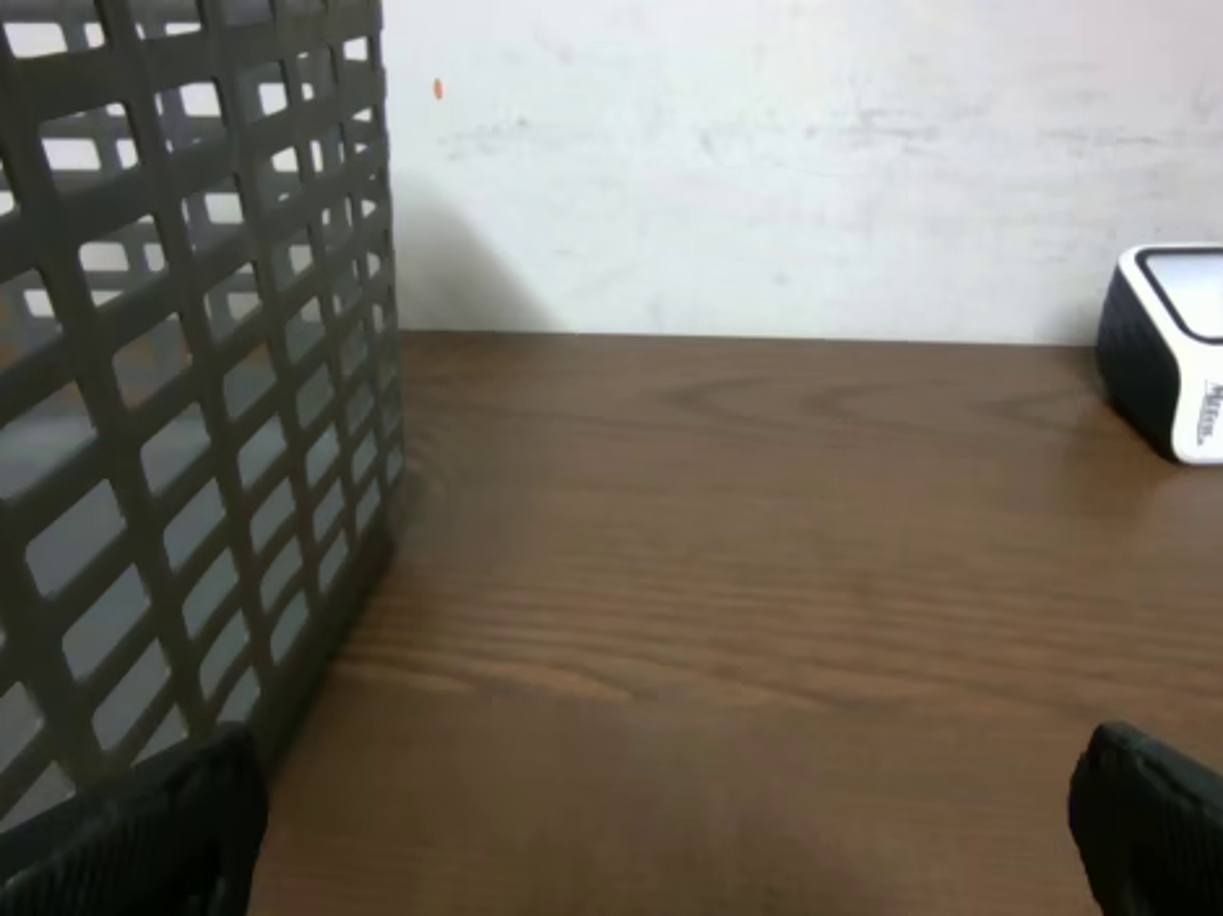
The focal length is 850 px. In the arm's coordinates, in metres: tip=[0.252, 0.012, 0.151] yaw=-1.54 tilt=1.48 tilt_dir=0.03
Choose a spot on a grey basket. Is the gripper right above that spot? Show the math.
Grey basket: at (115, 391)
Spot straight below the gripper: below the picture
Gap right in the picture ≈ -0.114 m
Gap up in the picture ≈ 0.095 m
Picture right, in the arm's axes = (cos(yaw), sin(yaw)) = (cos(-1.54), sin(-1.54)) = (0.031, -1.000)
Picture up, in the arm's axes = (-sin(yaw), cos(yaw)) = (1.000, 0.031)
Move = gap right × picture right + gap up × picture up = -0.114 × (0.031, -1.000) + 0.095 × (1.000, 0.031) = (0.091, 0.117) m
New position = tip + move = (0.252, 0.012) + (0.091, 0.117) = (0.343, 0.129) m
Length of the move = √(0.091² + 0.117²) = 0.148 m
Lined up (within 0.02 m)? 0.148 ≥ 0.02, so no
